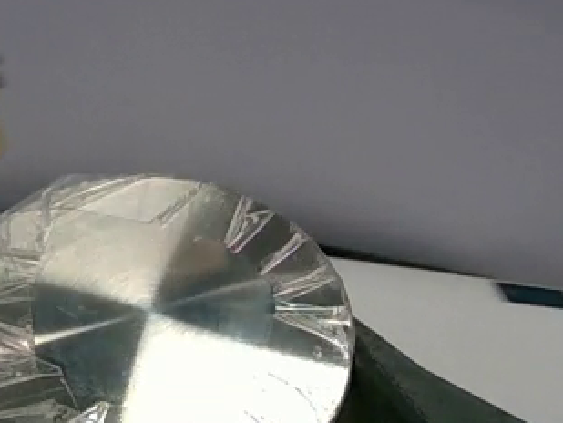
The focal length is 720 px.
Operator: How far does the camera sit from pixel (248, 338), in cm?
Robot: 10.6 cm
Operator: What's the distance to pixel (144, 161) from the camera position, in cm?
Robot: 69.3 cm
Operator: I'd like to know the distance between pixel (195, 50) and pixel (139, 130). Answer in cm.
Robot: 9.5 cm
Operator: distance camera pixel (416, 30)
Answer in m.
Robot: 0.668 m
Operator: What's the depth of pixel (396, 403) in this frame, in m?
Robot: 0.100 m
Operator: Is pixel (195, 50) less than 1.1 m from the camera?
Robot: Yes
